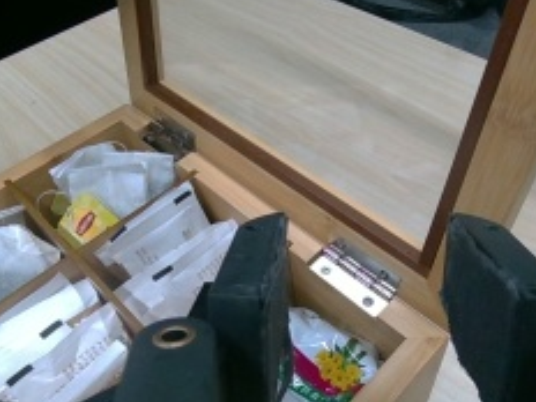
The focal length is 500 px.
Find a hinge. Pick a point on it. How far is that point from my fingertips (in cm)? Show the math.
Where the fingertips would meet: at (362, 248), depth: about 11.2 cm
Hinge: at (366, 283), depth: about 21.3 cm
Forward = object depth - fingertip depth = 21.3 - 11.2 = 10.1 cm
Right of the fingertips: about 1.0 cm
Down from the fingertips: about 2.1 cm
Straight-line distance = sqrt(forward^2 + right^2 + down^2) = sqrt(10.1^2 + 1.0^2 + 2.1^2) = 10.4 cm
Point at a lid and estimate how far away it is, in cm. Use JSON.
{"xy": [345, 100], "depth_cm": 20.9}
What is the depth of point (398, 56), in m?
0.19
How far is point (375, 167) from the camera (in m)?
0.21
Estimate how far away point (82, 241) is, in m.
0.26
